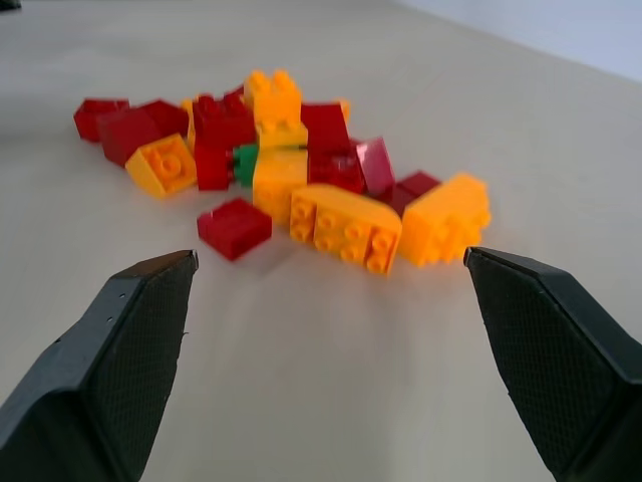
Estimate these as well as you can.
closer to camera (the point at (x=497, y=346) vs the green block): The point at (x=497, y=346)
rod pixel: Rod not visible
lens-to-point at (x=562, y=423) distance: 67 mm
